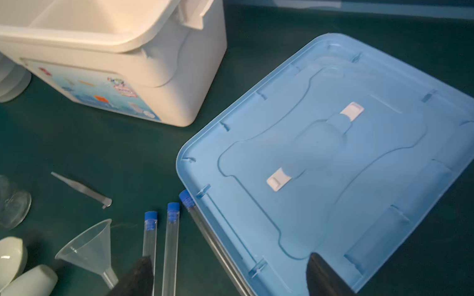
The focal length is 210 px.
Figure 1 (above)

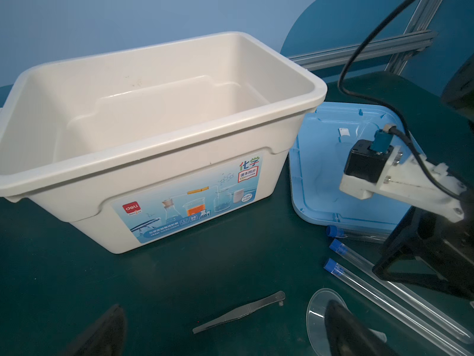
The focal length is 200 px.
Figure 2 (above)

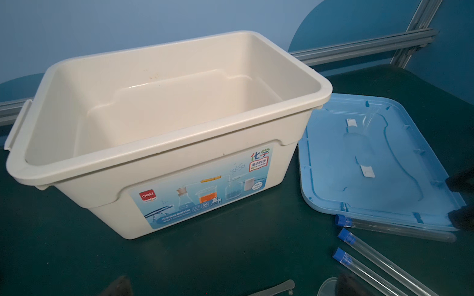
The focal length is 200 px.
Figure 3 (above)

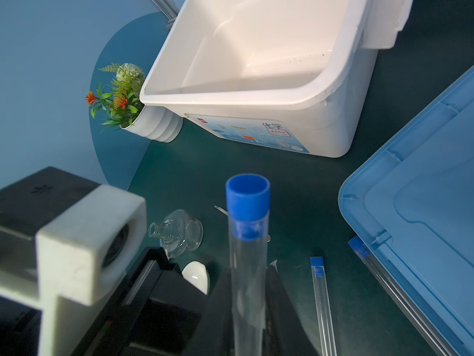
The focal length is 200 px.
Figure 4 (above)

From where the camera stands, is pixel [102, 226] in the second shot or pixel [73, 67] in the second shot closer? Of pixel [102, 226] in the second shot and pixel [73, 67] in the second shot, the one in front from the camera's view is pixel [102, 226] in the second shot.
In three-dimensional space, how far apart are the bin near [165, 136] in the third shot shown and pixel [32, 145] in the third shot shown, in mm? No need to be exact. The segment joining the bin near [165, 136] in the third shot shown and pixel [32, 145] in the third shot shown has a length of 122 millimeters.
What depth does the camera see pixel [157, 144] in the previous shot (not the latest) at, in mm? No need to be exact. The camera is separated from pixel [157, 144] in the previous shot (not the latest) by 178 millimeters.
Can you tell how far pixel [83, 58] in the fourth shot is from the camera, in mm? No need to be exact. The estimated depth of pixel [83, 58] in the fourth shot from the camera is 522 millimeters.
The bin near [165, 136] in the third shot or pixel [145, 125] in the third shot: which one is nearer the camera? Weighing the bin near [165, 136] in the third shot against pixel [145, 125] in the third shot for camera distance, the nearer is the bin near [165, 136] in the third shot.
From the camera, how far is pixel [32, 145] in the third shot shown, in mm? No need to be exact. Pixel [32, 145] in the third shot shown sits 182 millimeters from the camera.
